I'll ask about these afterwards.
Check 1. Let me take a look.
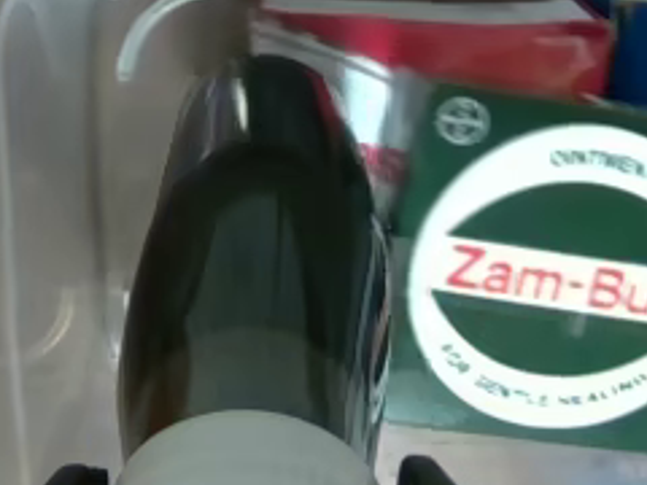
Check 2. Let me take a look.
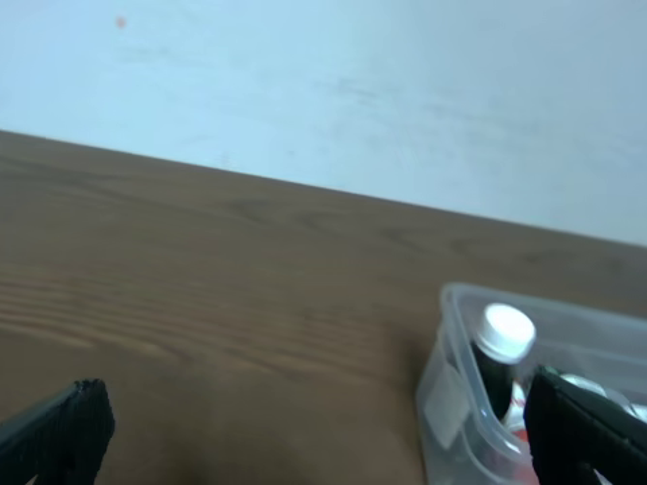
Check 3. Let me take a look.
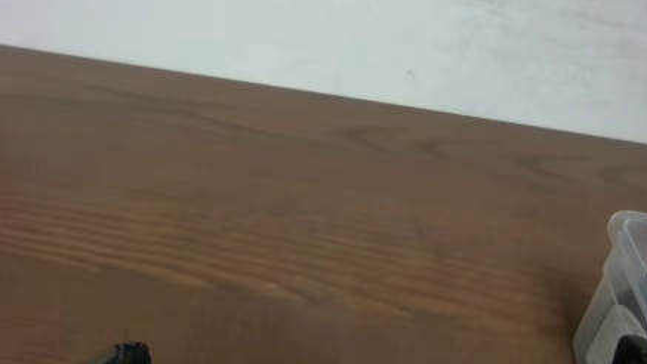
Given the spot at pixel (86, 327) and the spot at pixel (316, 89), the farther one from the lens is the spot at pixel (316, 89).
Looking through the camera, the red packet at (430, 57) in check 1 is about 172 mm away.
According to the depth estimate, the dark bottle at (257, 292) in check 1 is 105 mm from the camera.
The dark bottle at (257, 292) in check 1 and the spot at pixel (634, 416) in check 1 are 94 mm apart.
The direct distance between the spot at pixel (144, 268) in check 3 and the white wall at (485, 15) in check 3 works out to 441 mm.
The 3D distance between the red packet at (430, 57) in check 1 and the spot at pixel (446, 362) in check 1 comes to 58 mm.
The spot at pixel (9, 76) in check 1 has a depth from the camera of 204 mm.
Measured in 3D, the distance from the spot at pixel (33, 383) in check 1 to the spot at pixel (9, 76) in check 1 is 83 mm.
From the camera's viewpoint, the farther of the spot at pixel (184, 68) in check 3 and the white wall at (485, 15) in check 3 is the spot at pixel (184, 68) in check 3.
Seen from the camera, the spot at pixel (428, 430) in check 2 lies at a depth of 310 mm.
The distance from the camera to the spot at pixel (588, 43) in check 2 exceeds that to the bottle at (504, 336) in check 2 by 289 mm.
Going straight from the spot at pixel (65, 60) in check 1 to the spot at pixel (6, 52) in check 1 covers 15 mm.
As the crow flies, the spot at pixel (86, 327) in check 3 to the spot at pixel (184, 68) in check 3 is 411 mm.
